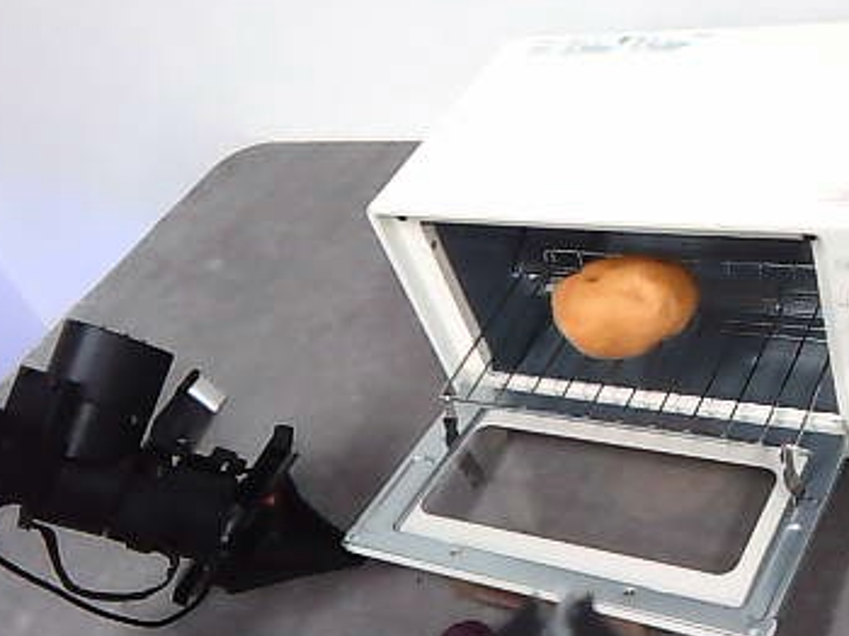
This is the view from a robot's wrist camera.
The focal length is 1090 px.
Q: To tow the brown-orange potato toward the nearer side edge of the picture, do you pull it left?
a. yes
b. no
A: b. no
Q: Looking at this photo's reflection in a mirror, which side of the picture is the brown-orange potato on, right or left?
a. right
b. left
A: b. left
